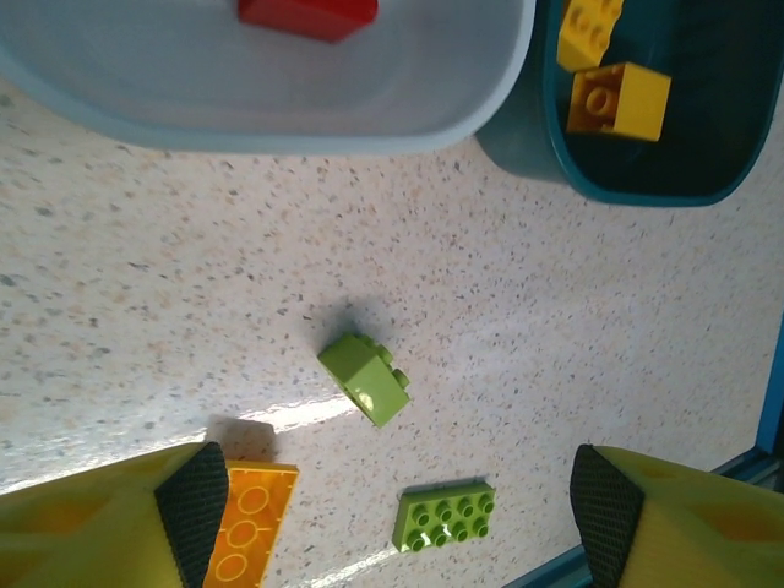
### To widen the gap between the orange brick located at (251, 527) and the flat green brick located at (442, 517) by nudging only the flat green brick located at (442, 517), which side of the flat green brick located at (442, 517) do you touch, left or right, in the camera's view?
left

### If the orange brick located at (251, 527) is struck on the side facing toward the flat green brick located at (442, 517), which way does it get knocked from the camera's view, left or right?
left

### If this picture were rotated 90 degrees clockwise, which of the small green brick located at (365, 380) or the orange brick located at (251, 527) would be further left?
the orange brick

